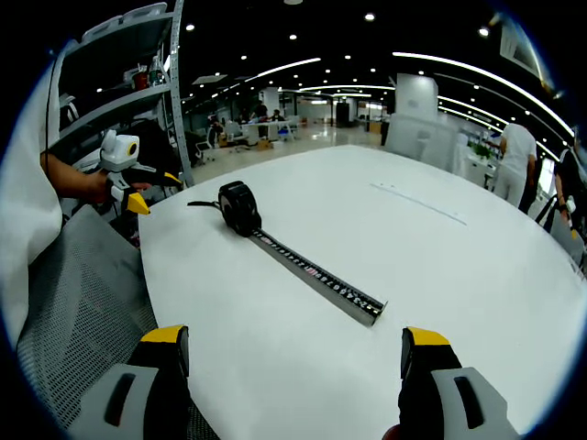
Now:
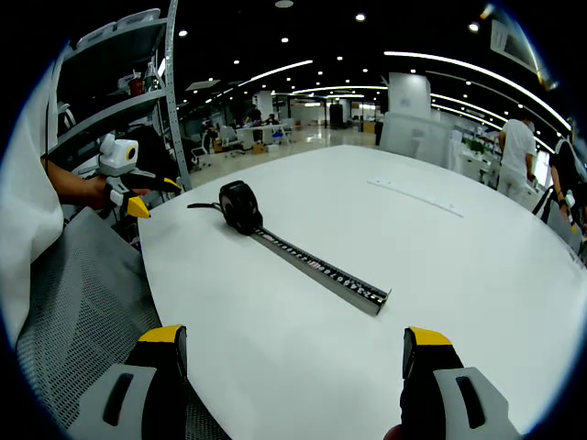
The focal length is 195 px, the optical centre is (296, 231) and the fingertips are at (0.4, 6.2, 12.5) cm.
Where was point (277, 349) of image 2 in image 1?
[273, 352]
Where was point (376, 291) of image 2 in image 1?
[373, 302]
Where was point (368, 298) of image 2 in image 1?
[364, 308]
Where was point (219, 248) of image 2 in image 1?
[217, 249]
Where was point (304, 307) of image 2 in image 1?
[299, 314]
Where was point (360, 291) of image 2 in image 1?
[357, 300]
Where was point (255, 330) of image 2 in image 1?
[249, 335]
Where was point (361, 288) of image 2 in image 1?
[358, 298]
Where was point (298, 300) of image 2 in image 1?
[293, 306]
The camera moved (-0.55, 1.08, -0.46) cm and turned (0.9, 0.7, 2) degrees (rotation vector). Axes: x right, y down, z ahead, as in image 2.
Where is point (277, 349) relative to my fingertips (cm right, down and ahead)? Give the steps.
In image 1: (273, 352)
Lens distortion: too large to triangulate
Depth ≈ 16.5 cm
Right of the camera ≈ -1.9 cm
Down from the camera ≈ 11.6 cm
From the fingertips = (right, down, depth) − fingertips = (-1.9, 11.6, 16.5) − (0.4, 6.2, 12.5) = (-2.3, 5.4, 4.0) cm
Would closing now pinch that exact spot? no
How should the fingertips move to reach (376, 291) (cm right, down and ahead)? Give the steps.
In image 1: (373, 302)
Lens distortion: too large to triangulate
Depth ≈ 20.0 cm
Right of the camera ≈ 9.1 cm
Down from the camera ≈ 6.8 cm
From the fingertips = (right, down, depth) − fingertips = (9.1, 6.8, 20.0) − (0.4, 6.2, 12.5) = (8.7, 0.6, 7.5) cm
Would closing now pinch that exact spot? no
